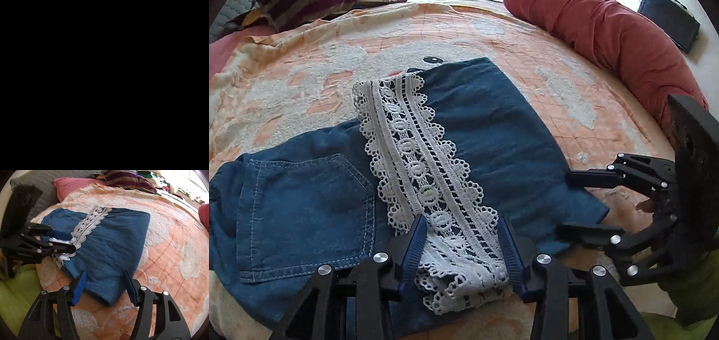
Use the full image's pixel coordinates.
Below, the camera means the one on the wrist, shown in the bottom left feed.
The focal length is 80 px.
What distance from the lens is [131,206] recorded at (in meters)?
0.300

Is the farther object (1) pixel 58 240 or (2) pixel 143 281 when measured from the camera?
(1) pixel 58 240

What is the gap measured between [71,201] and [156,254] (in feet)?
1.991

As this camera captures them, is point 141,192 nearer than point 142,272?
No

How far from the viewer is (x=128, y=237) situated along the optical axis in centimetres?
14.1

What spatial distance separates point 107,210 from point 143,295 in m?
0.212

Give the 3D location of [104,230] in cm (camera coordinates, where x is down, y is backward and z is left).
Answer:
(-4.7, -16.3, -0.1)

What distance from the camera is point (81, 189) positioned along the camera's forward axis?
18.13 inches

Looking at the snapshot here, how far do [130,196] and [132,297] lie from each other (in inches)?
22.02

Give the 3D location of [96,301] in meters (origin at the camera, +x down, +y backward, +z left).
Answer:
(0.068, -0.098, 0.011)

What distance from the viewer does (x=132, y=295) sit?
72 mm

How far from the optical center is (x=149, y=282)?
10.6cm

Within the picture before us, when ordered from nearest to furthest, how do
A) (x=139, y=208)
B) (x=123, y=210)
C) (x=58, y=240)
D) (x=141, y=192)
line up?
1. (x=58, y=240)
2. (x=123, y=210)
3. (x=139, y=208)
4. (x=141, y=192)

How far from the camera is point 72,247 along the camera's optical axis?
13.8 cm

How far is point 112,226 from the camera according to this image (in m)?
0.165

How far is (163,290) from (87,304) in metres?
0.120

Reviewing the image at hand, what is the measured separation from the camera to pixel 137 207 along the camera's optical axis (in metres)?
0.292

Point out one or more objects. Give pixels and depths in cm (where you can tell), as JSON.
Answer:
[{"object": "green sleeve", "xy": [17, 294]}, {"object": "pants", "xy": [111, 243], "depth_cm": 14.2}]
